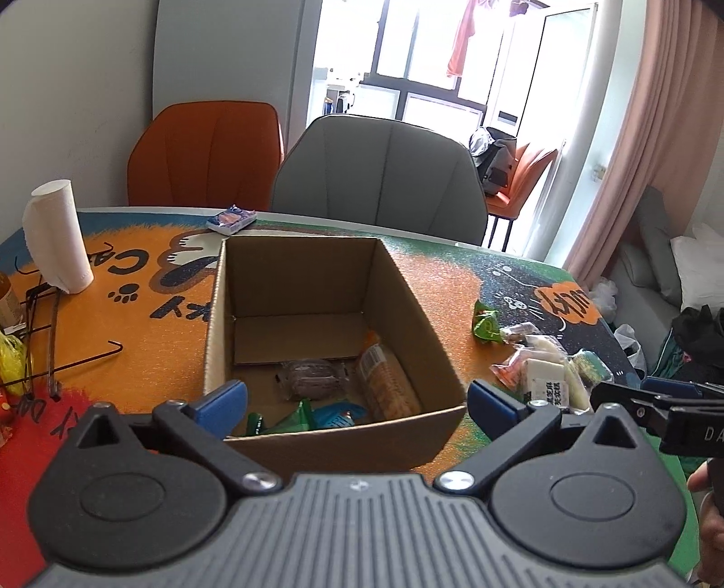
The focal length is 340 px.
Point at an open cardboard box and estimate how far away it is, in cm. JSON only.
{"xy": [421, 312], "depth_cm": 25.3}
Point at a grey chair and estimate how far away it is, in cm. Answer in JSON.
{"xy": [380, 172], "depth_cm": 73.0}
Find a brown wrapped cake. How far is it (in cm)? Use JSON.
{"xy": [312, 378], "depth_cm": 27.8}
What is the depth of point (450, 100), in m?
2.69
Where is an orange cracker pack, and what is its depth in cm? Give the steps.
Pixel: (384, 380)
Opposite edges: (363, 388), (403, 368)
Apparent size = sqrt((403 - 363)^2 + (388 - 368)^2) = 45 px
Real size ≈ 3.8 cm
Distance = focal length * real size / apparent size = 340 * 3.8 / 45 = 28.7 cm
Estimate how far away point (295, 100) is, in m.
0.83
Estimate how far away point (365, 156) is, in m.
0.71
